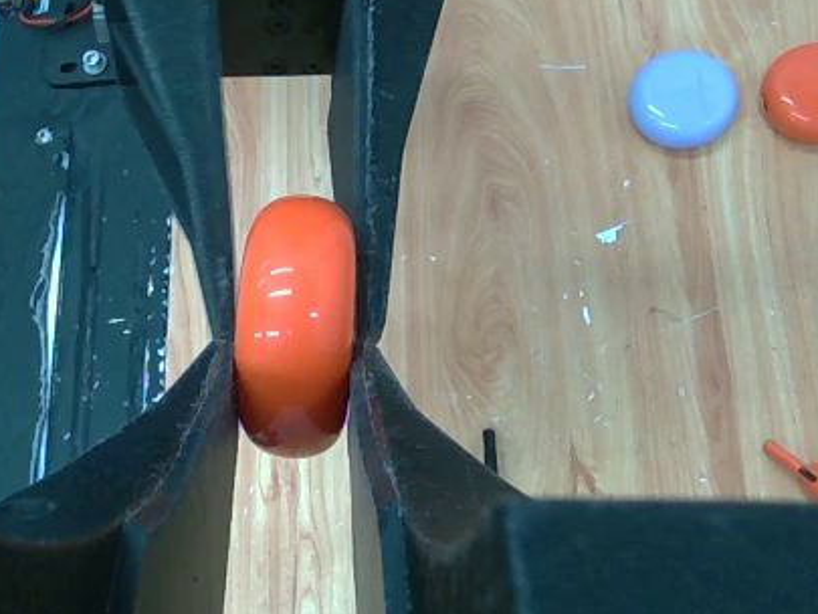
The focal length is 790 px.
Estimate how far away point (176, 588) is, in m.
0.084
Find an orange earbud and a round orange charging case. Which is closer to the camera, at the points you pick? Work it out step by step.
Orange earbud: at (816, 477), depth ≈ 33.3 cm
Round orange charging case: at (297, 305), depth ≈ 12.8 cm
Comparison: 12.8 < 33.3
Closer to the camera: round orange charging case
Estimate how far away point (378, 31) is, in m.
0.150
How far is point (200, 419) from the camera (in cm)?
10.5
